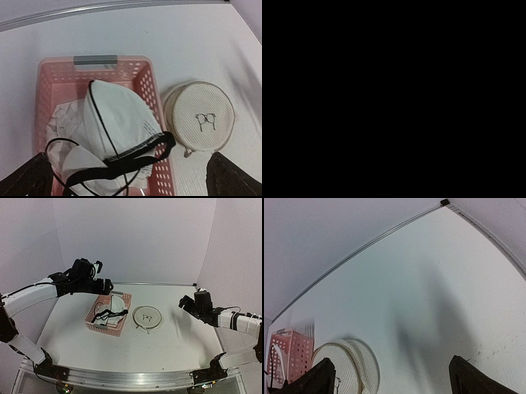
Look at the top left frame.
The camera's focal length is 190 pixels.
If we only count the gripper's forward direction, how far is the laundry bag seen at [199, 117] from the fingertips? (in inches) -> Roughly 8.8 in.
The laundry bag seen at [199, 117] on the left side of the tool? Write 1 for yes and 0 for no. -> 0
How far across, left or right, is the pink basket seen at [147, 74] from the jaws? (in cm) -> 3.1 cm to the right.
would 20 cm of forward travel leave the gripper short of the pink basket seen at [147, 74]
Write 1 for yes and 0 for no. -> 1
